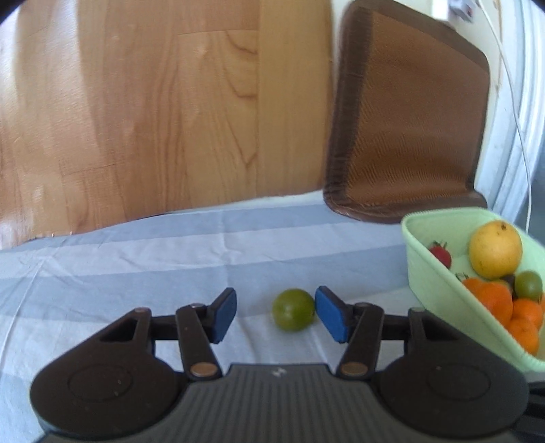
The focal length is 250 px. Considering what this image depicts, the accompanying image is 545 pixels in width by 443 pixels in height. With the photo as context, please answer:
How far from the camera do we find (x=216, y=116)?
26.1cm

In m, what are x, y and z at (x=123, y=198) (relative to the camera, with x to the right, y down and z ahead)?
(-0.195, -0.044, 0.275)

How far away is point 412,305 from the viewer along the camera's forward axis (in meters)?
0.18

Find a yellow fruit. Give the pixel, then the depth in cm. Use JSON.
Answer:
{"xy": [496, 249], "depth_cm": 16.8}

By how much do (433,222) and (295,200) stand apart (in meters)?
0.19

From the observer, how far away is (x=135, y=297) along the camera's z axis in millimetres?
174

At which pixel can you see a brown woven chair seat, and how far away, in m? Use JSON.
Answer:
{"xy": [408, 119], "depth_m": 0.308}

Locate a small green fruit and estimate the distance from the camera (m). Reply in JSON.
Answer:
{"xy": [293, 310], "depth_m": 0.150}

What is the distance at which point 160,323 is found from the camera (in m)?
0.09

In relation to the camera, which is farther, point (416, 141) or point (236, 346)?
point (416, 141)

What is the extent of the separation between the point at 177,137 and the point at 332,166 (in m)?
0.20

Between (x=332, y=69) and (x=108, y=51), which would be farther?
(x=332, y=69)

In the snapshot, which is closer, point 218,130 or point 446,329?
point 446,329

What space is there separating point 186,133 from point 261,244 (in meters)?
0.15

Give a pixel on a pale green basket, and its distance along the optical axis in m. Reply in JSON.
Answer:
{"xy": [428, 273], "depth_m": 0.155}

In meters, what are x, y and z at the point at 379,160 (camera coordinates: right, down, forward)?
(0.148, -0.107, 0.338)

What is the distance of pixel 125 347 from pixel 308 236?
0.22m

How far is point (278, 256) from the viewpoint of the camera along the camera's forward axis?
0.760 ft

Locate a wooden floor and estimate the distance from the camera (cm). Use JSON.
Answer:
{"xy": [153, 102], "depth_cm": 23.0}

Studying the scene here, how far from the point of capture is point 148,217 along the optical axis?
298 millimetres

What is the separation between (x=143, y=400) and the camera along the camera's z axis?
43 millimetres

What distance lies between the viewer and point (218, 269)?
21.3cm
